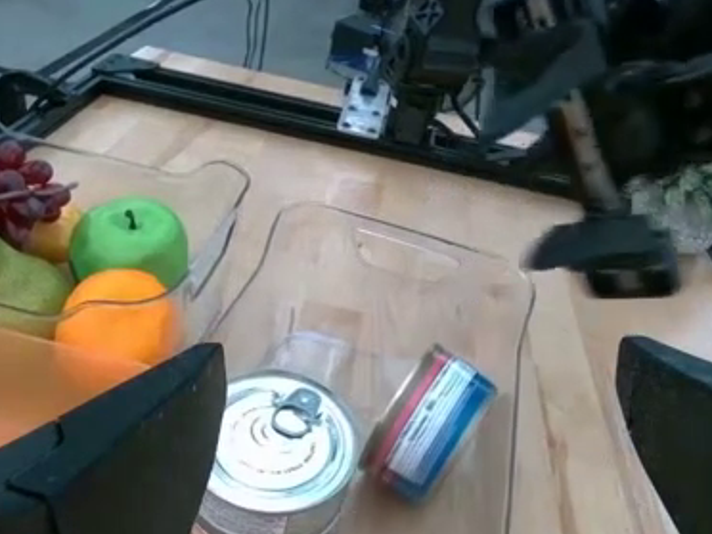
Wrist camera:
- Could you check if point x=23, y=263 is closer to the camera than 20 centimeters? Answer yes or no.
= No
